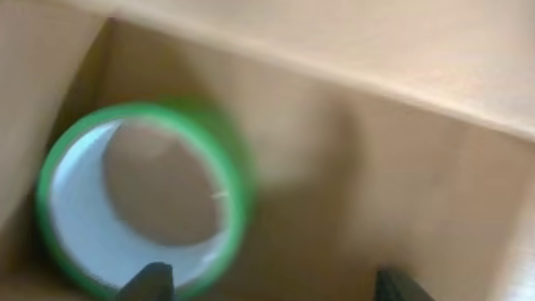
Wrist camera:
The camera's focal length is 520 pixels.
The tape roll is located 0.180 m from the end effector's fingertips.
